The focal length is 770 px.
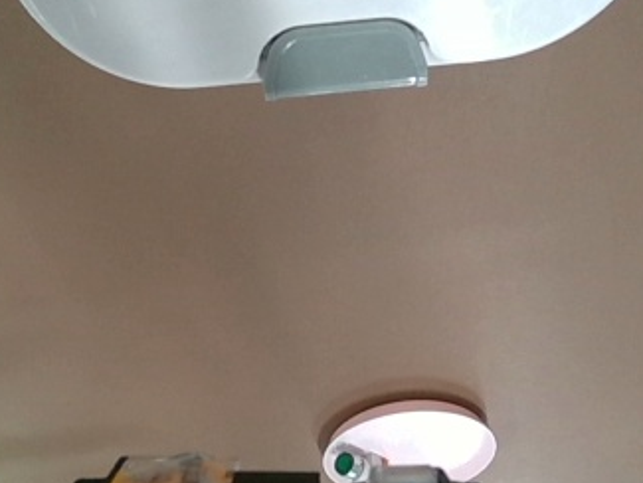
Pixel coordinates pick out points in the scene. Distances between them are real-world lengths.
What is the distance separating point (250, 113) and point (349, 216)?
118mm

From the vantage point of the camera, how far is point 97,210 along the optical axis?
0.55 meters

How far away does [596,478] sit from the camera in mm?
906

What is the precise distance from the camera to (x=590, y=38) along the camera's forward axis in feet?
1.55

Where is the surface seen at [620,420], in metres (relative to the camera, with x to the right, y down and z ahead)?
(0.319, 0.191, 0.812)

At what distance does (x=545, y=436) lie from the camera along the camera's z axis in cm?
82.8

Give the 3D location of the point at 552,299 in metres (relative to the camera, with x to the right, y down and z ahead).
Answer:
(0.199, 0.050, 0.657)

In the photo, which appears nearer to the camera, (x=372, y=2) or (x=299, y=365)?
(x=372, y=2)

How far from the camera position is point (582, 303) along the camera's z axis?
0.66 metres

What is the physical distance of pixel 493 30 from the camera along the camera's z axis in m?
0.29

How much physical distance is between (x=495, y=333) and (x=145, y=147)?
35.6cm

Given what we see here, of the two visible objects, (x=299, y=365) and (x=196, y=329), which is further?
(x=299, y=365)

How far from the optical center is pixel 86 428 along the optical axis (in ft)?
2.49

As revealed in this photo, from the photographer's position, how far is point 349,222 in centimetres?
57.5

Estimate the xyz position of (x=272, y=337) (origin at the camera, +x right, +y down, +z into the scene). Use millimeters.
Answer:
(-43, 84, 671)

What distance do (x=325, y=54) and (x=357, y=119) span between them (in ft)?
0.73

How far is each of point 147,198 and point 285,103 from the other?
0.13 meters

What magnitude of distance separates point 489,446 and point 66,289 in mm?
454

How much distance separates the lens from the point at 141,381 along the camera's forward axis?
0.71 metres

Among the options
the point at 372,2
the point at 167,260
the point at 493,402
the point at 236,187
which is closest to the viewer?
the point at 372,2

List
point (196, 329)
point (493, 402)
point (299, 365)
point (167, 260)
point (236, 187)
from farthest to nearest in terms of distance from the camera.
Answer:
point (493, 402)
point (299, 365)
point (196, 329)
point (167, 260)
point (236, 187)

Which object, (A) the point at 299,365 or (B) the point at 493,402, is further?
(B) the point at 493,402

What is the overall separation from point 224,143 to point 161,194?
0.07m
